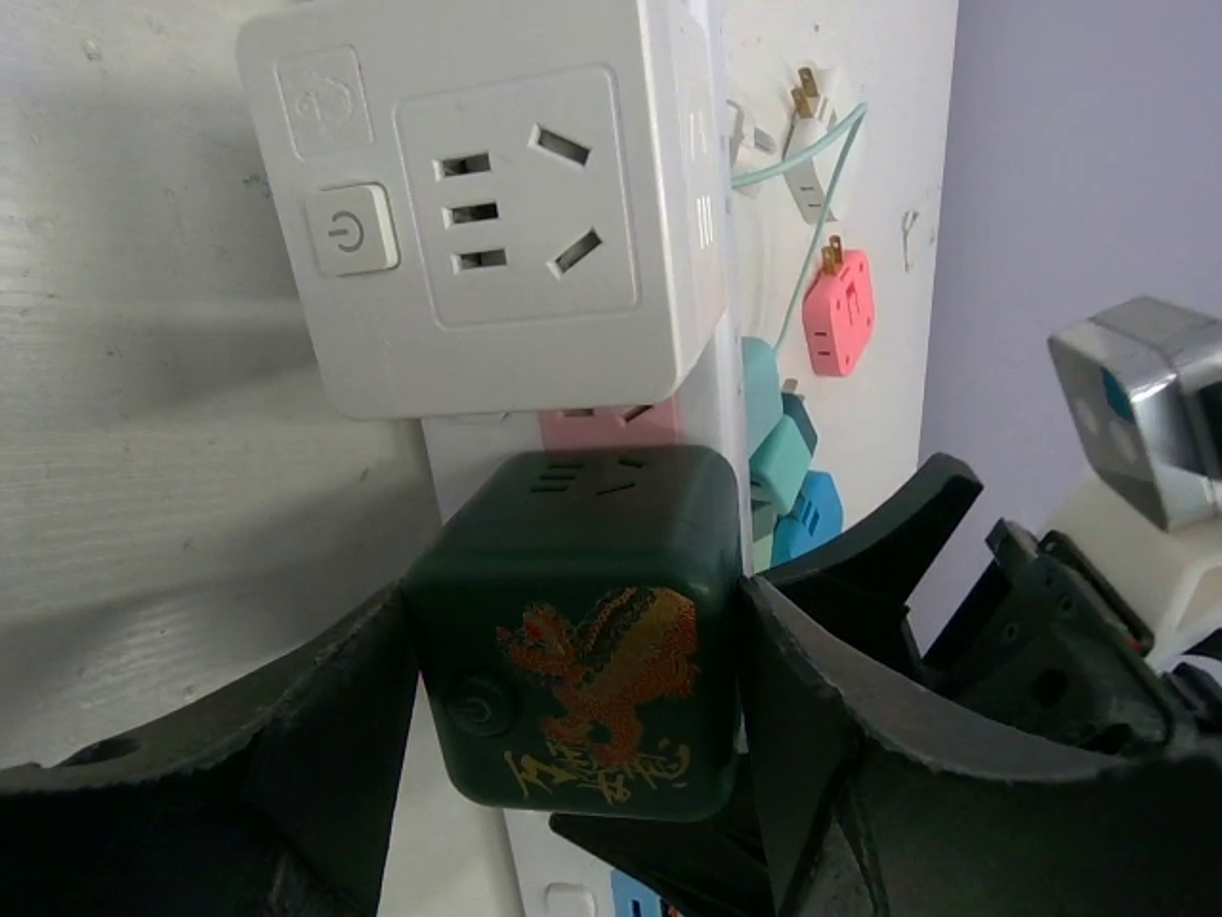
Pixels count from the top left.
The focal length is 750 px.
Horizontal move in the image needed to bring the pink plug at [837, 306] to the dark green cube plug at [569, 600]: left.
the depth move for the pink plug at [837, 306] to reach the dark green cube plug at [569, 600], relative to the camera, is closer
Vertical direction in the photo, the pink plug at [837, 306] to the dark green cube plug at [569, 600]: down.
